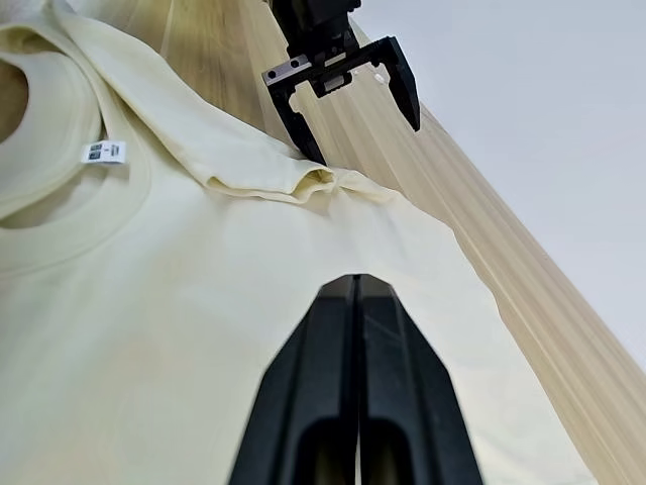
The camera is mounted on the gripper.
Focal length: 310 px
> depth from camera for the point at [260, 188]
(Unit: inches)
9.3
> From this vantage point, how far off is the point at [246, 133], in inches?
10.4
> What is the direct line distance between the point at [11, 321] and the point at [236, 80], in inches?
13.1
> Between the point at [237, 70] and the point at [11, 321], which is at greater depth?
point at [237, 70]
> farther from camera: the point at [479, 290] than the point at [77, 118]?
Yes.
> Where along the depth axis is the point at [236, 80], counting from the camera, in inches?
13.9
